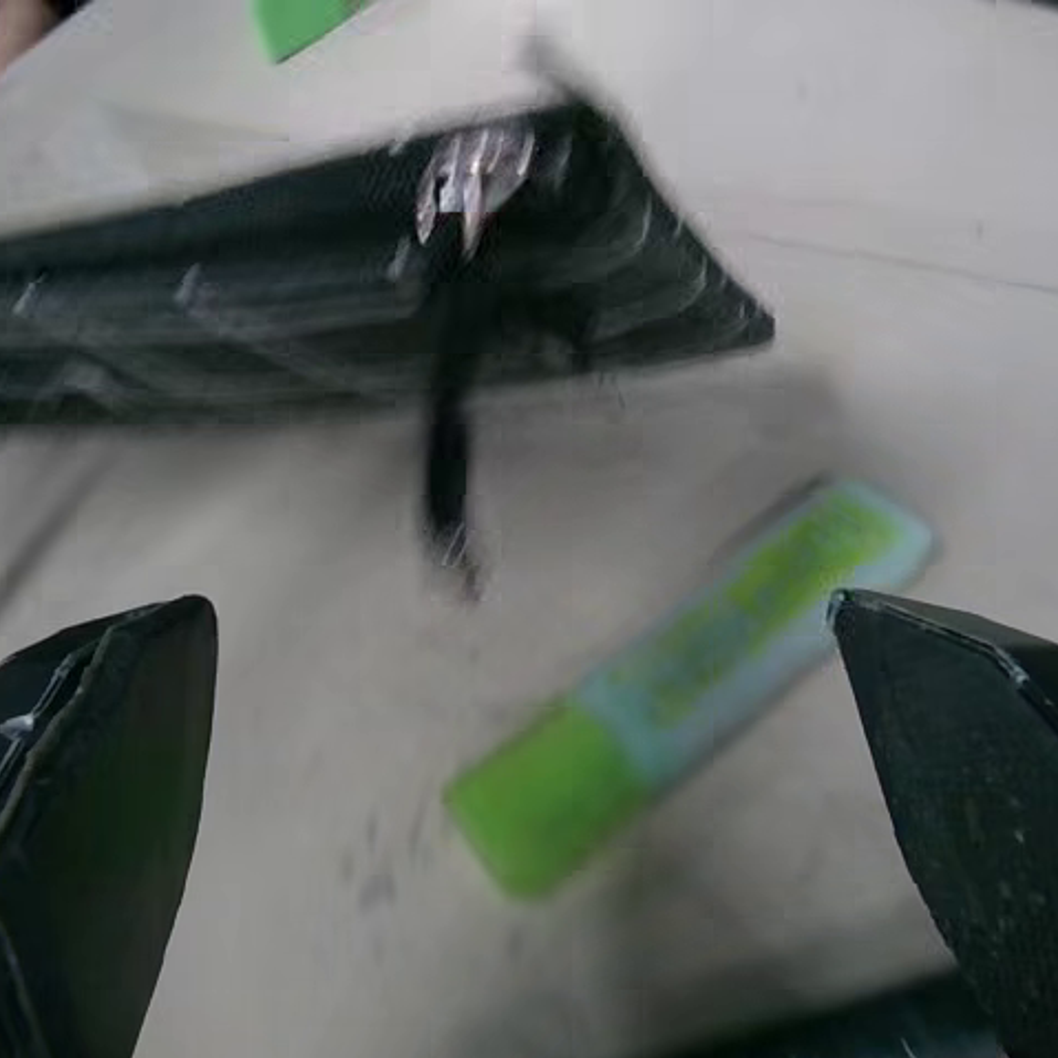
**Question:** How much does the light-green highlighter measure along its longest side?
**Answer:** Around 0.110 m, longest side.

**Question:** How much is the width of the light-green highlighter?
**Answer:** That'd be about 0.025 m.

